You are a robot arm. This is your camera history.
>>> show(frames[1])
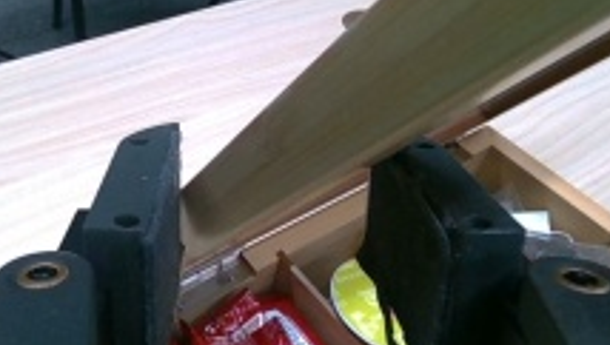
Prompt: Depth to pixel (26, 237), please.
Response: About 12.6 in.

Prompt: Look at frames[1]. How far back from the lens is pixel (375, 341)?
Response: About 9.0 in.

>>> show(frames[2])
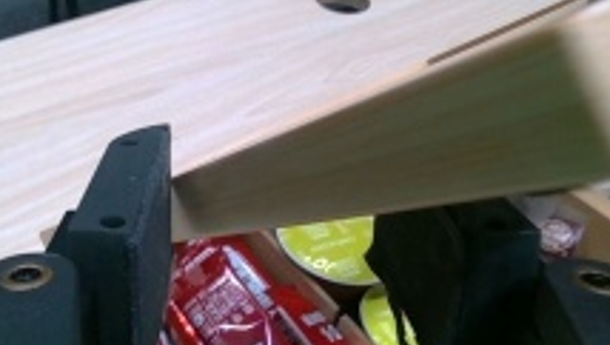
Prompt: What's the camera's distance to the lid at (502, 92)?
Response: About 2.1 in.

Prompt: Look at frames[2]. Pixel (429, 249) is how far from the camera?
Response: About 3.4 in.

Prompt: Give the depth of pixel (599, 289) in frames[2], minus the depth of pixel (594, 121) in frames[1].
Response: -16.5 in.

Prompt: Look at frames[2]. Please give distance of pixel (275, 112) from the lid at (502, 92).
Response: About 15.1 in.

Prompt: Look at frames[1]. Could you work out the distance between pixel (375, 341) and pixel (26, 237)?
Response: About 7.8 in.

